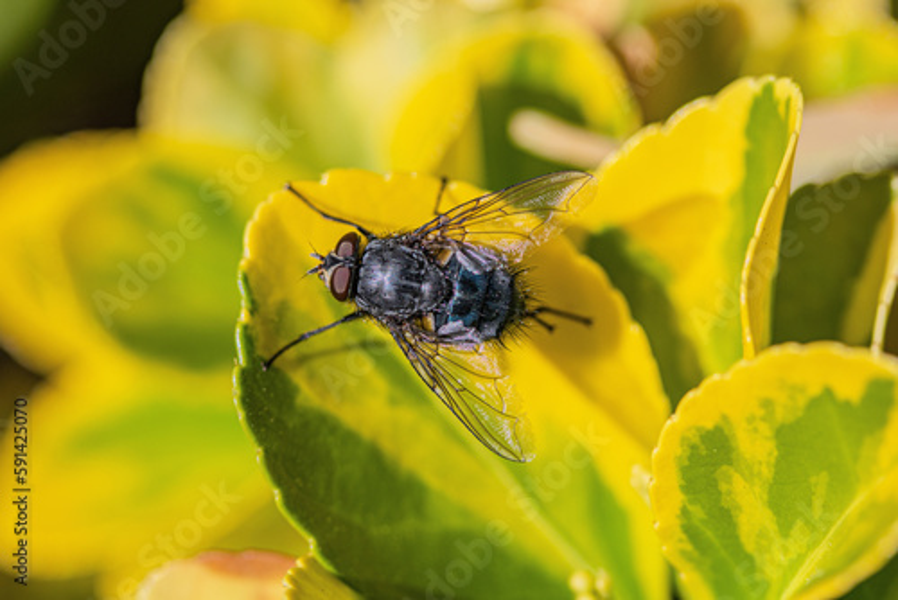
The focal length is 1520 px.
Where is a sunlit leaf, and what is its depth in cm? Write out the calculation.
Location: (694, 220)
Endpoints: (669, 396), (737, 83)
Size in the image = √((737 - 669)² + (396 - 83)²) = 320 px
Real size ≈ 1.5 cm
Distance = focal length × real size / size in the image = 1520 × 1.5 / 320 = 7.1 cm
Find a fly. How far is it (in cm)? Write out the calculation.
Location: (457, 293)
Endpoints: (413, 365), (546, 175)
Size in the image = √((546 - 413)² + (365 - 175)²) = 232 px
Real size ≈ 1.2 cm
Distance = focal length × real size / size in the image = 1520 × 1.2 / 232 = 7.9 cm
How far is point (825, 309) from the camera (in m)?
0.072
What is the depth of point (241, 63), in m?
0.086
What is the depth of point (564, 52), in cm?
7.9
